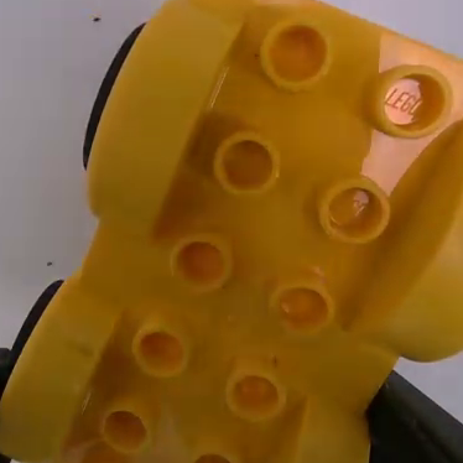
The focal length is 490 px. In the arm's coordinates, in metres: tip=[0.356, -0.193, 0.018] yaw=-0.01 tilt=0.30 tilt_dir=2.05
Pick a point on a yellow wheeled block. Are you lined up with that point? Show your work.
Yellow wheeled block: at (248, 235)
Going straight down, the gripper lands at: (174, 376)
Offset right in the image ≈ 0.014 m
Offset up in the image ≈ 0.033 m
Image right, in the arm's axes = (cos(yaw), sin(yaw)) = (cos(-0.01), sin(-0.01)) = (1.000, -0.010)
Image up, in the arm's axes = (-sin(yaw), cos(yaw)) = (0.010, 1.000)
Move = offset right × image right + offset up × image up = 0.014 × (1.000, -0.010) + 0.033 × (0.010, 1.000) = (0.014, 0.033) m
New position = tip + move = (0.356, -0.193) + (0.014, 0.033) = (0.370, -0.160) m
Length of the move = √(0.014² + 0.033²) = 0.036 m
Lined up (within 0.02 m)? 0.036 ≥ 0.02, so no
